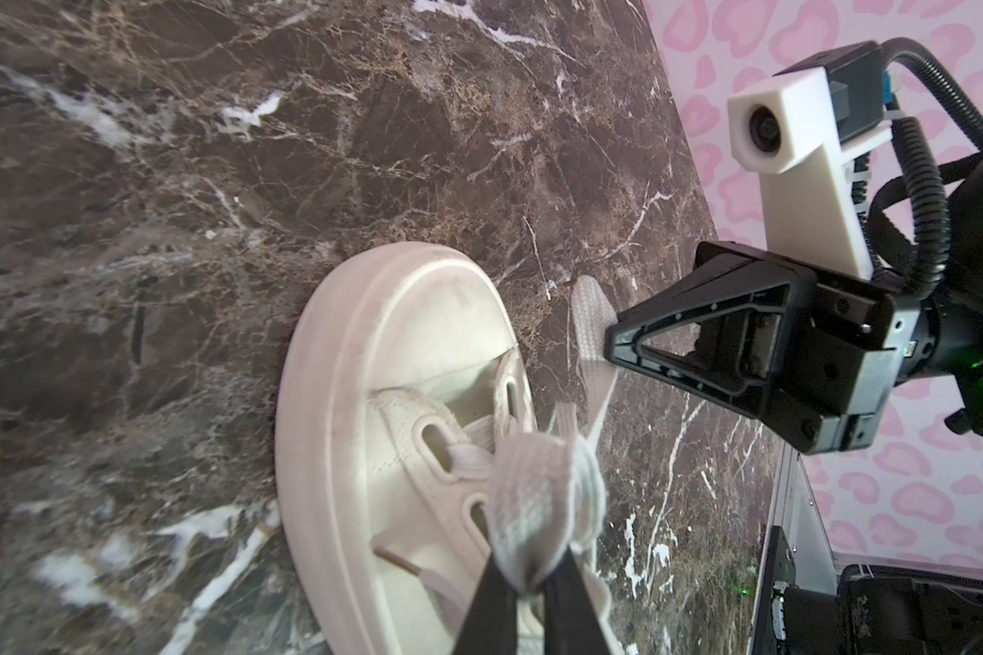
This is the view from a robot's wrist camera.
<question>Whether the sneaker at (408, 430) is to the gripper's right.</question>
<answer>No</answer>
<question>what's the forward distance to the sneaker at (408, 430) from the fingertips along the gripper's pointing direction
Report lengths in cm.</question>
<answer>5.0 centimetres</answer>
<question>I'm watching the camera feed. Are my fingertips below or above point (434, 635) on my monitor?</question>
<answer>Above</answer>
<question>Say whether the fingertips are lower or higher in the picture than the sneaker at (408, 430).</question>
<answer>Lower</answer>
